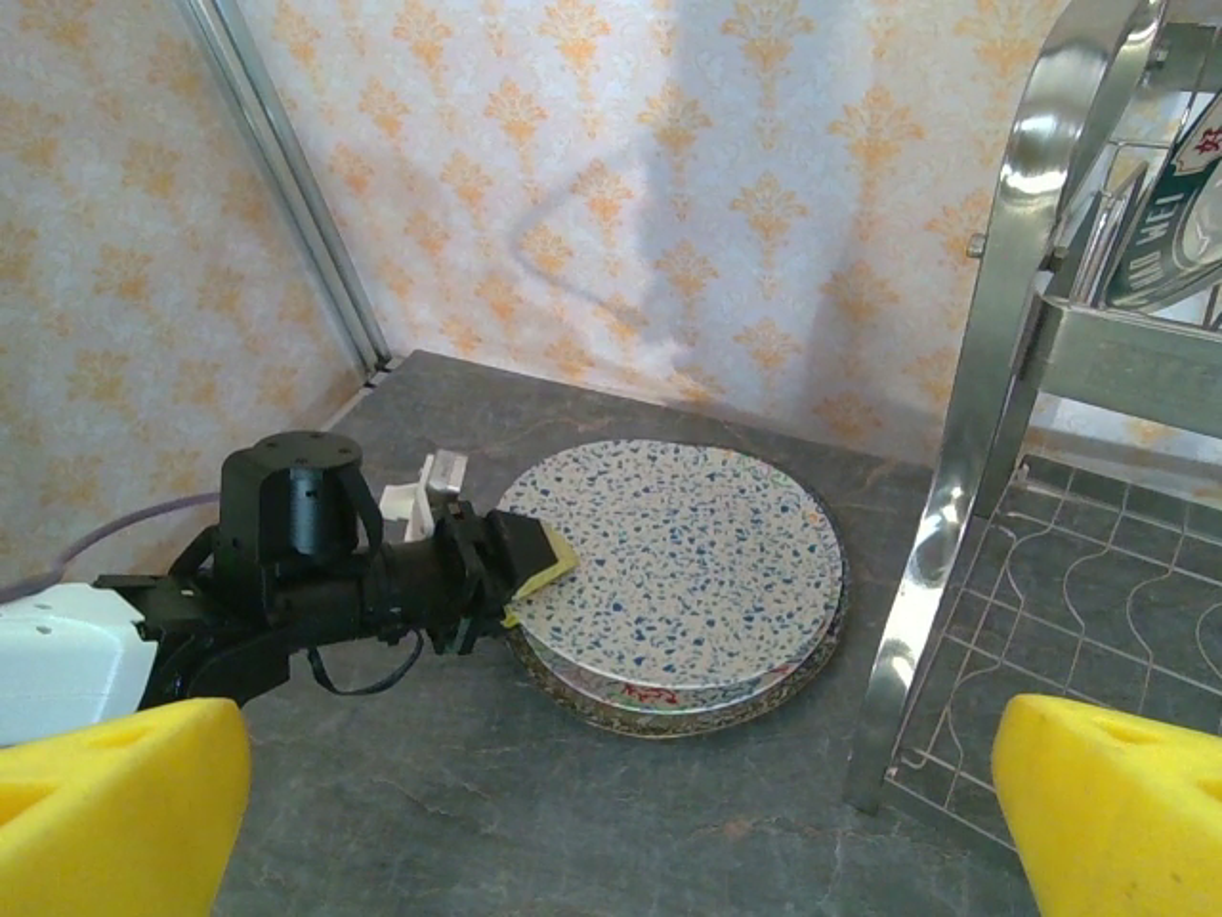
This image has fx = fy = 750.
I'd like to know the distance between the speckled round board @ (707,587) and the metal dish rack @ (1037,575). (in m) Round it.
0.23 metres
